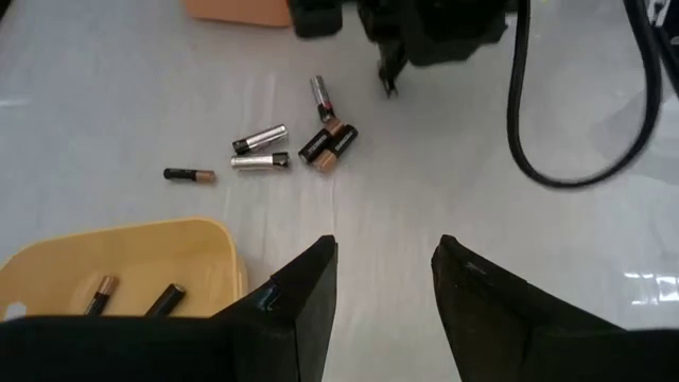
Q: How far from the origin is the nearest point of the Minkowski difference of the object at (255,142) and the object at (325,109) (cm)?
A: 3.3
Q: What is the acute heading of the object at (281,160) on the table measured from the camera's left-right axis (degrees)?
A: 1
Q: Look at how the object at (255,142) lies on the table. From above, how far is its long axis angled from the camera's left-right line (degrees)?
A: 26
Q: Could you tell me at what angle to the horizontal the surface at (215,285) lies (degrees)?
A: 1
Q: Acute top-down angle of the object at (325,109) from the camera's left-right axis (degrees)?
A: 74
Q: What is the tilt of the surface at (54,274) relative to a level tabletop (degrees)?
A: 78
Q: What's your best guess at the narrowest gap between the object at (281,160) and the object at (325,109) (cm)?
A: 4.7
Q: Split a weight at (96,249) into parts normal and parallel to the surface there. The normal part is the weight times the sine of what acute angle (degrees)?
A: 13
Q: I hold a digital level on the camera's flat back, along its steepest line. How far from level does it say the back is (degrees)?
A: 24
